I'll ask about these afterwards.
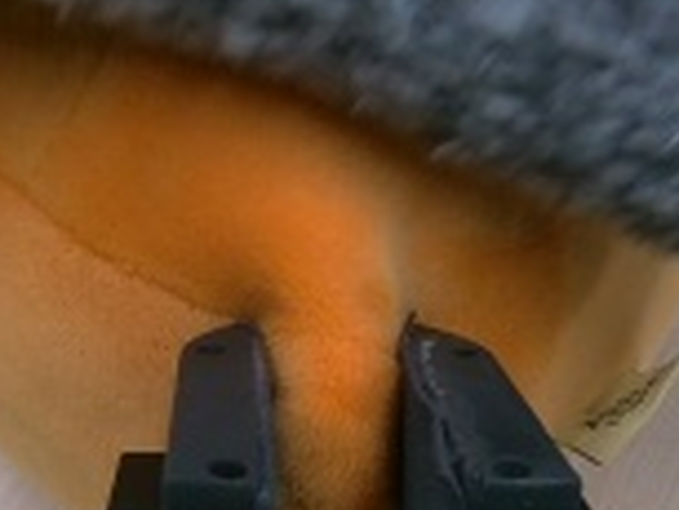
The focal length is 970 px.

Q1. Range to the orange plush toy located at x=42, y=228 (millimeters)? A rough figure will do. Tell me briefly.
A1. Roughly 99 mm.

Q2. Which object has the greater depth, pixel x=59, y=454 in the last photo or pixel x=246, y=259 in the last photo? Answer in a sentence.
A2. Pixel x=59, y=454 in the last photo is farther.

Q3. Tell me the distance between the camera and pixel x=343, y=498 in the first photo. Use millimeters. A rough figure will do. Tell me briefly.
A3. Roughly 93 mm.

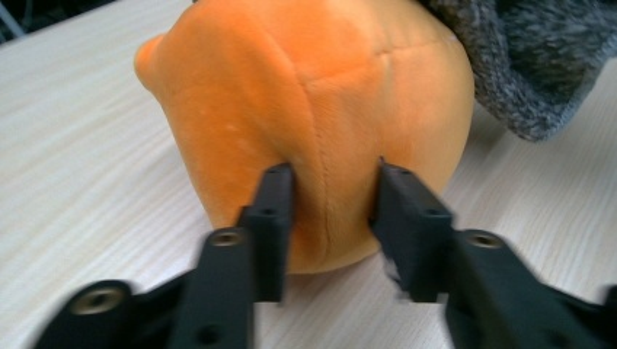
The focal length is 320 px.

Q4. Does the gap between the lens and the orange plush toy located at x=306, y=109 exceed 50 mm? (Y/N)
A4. Y

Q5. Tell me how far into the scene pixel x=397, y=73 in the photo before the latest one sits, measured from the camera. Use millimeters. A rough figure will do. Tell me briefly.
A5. 93 mm.

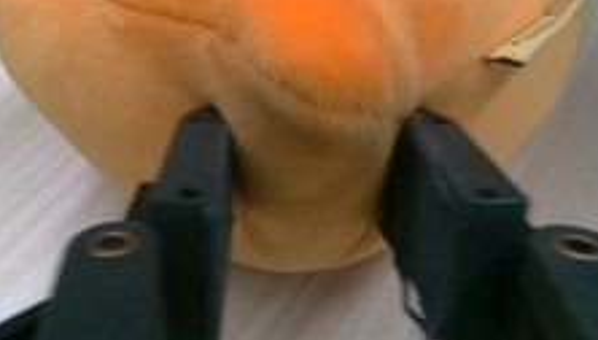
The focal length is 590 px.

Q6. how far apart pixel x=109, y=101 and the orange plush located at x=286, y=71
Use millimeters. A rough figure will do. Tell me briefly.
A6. 35 mm

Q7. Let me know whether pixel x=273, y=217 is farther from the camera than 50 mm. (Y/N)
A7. Y

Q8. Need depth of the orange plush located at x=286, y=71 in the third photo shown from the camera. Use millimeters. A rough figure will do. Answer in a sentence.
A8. It's roughly 99 mm from the lens.

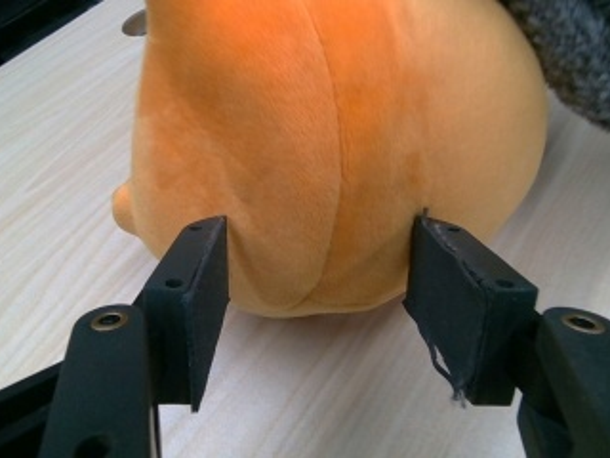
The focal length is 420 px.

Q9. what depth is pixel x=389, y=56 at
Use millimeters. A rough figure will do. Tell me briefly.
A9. Around 106 mm.

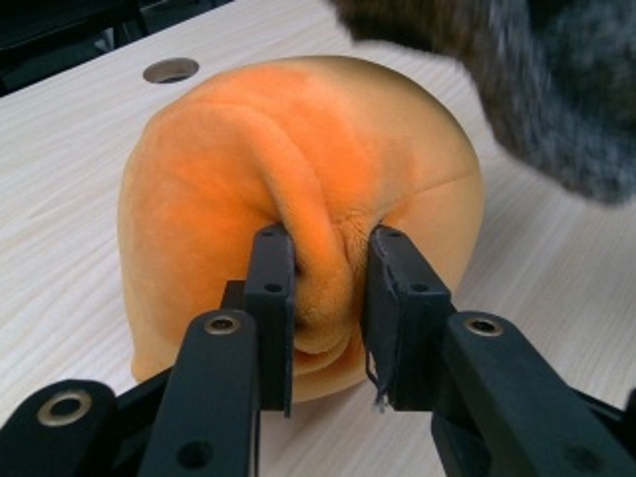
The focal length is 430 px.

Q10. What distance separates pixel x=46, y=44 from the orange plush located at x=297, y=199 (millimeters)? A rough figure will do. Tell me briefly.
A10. ~1284 mm

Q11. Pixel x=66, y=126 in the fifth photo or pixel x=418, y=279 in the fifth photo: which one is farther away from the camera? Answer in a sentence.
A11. Pixel x=66, y=126 in the fifth photo, it's more distant.

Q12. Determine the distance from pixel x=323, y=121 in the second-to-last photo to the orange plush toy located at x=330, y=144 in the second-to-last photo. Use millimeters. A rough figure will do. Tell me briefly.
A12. About 6 mm, straight-line.

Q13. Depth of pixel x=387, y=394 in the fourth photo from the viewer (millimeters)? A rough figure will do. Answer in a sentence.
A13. Pixel x=387, y=394 in the fourth photo sits about 146 mm away.

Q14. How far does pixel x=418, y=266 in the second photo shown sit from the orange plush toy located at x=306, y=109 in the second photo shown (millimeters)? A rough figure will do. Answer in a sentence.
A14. It comes to 58 mm.

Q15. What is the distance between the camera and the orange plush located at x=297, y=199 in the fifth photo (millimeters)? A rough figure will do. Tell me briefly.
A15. Somewhere near 94 mm.

